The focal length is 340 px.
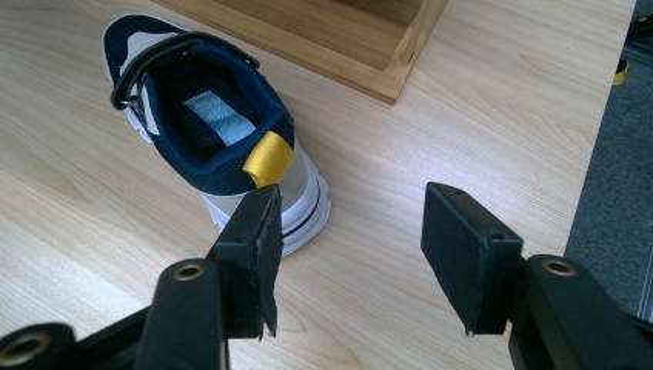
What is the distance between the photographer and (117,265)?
9.33 inches

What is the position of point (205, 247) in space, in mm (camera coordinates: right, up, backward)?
(-86, -44, -241)

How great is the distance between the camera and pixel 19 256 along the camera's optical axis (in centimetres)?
23.9

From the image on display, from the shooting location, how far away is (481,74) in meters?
0.289

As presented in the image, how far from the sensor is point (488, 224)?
0.077 metres

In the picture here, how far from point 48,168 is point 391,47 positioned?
0.979 ft

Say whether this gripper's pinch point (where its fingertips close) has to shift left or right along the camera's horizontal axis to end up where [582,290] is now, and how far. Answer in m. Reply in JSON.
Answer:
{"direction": "right", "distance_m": 0.038}

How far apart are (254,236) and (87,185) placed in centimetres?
24.6

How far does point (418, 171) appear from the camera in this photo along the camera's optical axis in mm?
260

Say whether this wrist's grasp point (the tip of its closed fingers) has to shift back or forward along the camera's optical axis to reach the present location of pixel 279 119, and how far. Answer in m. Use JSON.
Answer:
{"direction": "forward", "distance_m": 0.048}

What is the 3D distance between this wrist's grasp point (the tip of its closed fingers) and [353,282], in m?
0.134

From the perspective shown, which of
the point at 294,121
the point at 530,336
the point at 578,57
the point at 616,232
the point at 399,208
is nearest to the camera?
the point at 530,336

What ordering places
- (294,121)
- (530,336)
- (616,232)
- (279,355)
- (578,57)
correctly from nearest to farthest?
1. (530,336)
2. (279,355)
3. (294,121)
4. (578,57)
5. (616,232)

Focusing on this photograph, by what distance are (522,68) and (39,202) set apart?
41.0cm

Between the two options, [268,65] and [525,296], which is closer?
[525,296]

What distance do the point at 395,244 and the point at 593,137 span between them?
0.618ft

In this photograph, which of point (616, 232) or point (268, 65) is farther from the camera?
point (616, 232)

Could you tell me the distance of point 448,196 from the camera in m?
0.092

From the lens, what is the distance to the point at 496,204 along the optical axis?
25.1cm

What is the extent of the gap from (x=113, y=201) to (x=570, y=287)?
0.281 metres

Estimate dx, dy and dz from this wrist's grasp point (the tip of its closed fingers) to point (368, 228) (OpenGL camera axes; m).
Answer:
(0.023, -0.023, -0.133)

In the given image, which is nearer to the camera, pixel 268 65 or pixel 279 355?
pixel 279 355

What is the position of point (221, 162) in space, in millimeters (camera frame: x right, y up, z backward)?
(-48, 11, -154)

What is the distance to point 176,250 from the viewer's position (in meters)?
0.240

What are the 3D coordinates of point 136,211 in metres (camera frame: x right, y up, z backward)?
(-0.142, -0.019, -0.249)

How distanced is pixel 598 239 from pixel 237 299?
1116 mm

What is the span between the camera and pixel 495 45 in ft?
0.983
